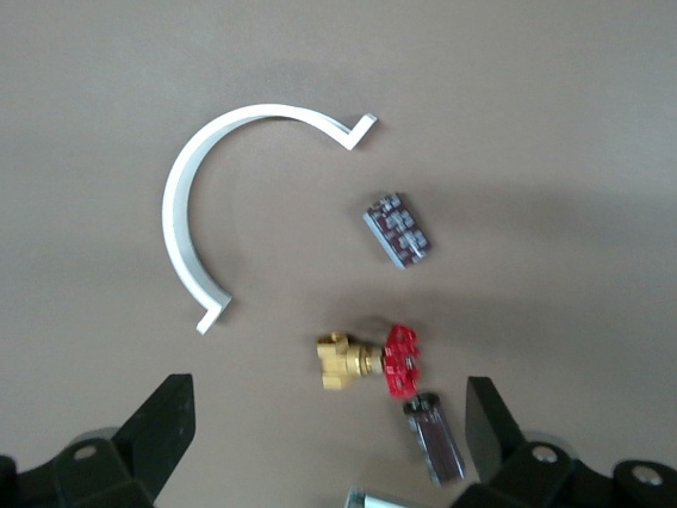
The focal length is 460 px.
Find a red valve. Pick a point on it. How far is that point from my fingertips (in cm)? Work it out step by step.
Where the fingertips would meet: pixel (330, 401), depth ≈ 16.4 cm
Red valve: pixel (401, 353), depth ≈ 31.5 cm
Forward = object depth - fingertip depth = 31.5 - 16.4 = 15.1 cm
Right of the fingertips ≈ 3.9 cm
Down from the fingertips ≈ 2.4 cm
Straight-line distance = √(forward² + right² + down²) = √(15.1² + 3.9² + 2.4²) = 15.8 cm
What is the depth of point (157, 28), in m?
0.331
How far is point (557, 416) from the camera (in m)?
0.356
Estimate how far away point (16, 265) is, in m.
0.369
